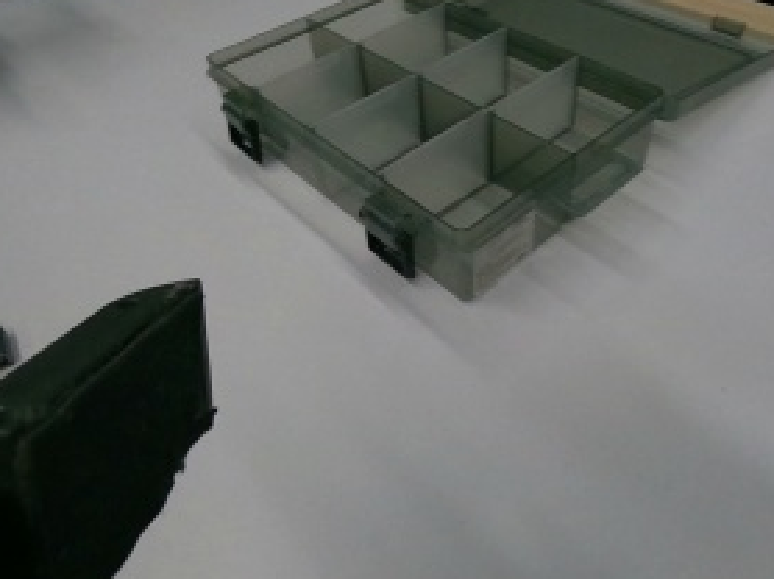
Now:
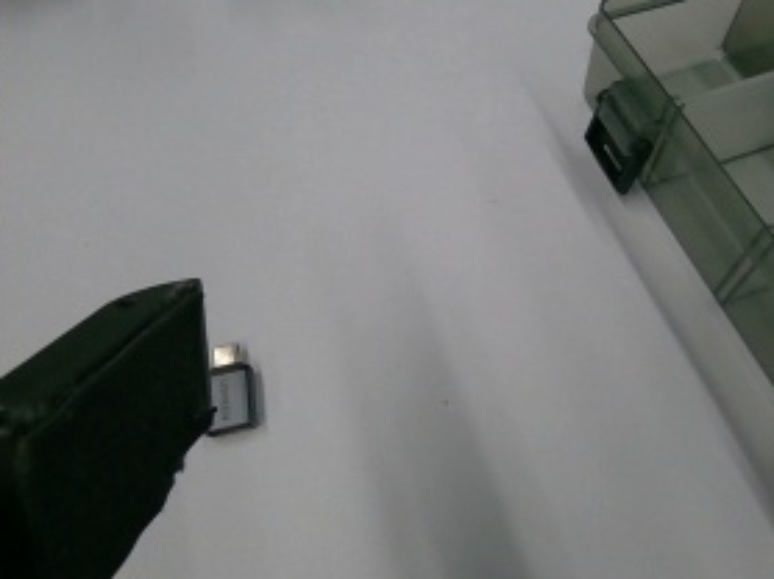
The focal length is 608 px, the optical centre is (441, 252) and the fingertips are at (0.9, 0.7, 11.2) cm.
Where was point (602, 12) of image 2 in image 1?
[212, 63]
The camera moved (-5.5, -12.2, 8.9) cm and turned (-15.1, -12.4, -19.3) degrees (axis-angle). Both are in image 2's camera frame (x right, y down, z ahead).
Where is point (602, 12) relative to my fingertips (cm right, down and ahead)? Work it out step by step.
Match in image 1: (212, 63)
Lens distortion: small
With the camera's turn undone = (212, 63) rotated by (15.1, 12.4, 19.3) degrees = (439, -169)
Disparity in y = -169 − 12 = -181 px
Pixels from centre = -169 − 252 = -421 px
Depth = (focal length × move down − pixels from centre × move ahead) ÷ disparity = (608 × (-12.2) − (-421) × 8.9) ÷ (-181) = (-7417.6 − (-3746.9)) ÷ (-181) = -3670.7 ÷ (-181) = 20.3 cm
Right of the camera = (x − centre x) × depth ÷ focal length = (602 − 441) × 20.3 ÷ 608 = 5.4 cm
Down from the camera = (y − centre y) × depth ÷ focal length = (12 − 252) × 20.3 ÷ 608 = -8.0 cm
From the fingertips = (right, down, depth) − fingertips = (5.4, -8.0, 20.3) − (0.9, 0.7, 11.2) = (4.5, -8.7, 9.1) cm
If I closed now, would that point be between the fingertips? no
